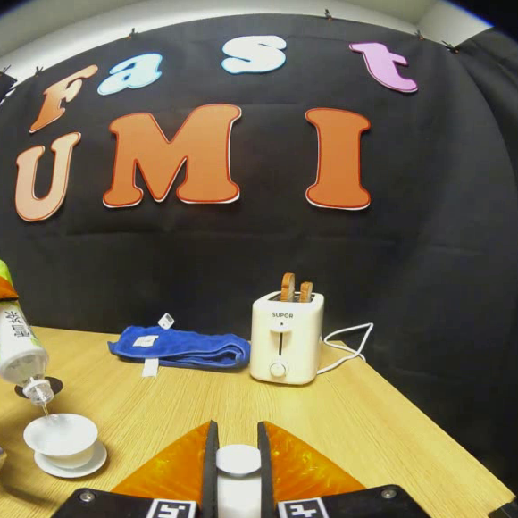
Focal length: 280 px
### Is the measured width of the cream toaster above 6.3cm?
Yes

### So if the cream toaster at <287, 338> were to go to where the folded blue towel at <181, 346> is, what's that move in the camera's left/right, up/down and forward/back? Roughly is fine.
21cm to the left, then 5cm down, then 16cm forward

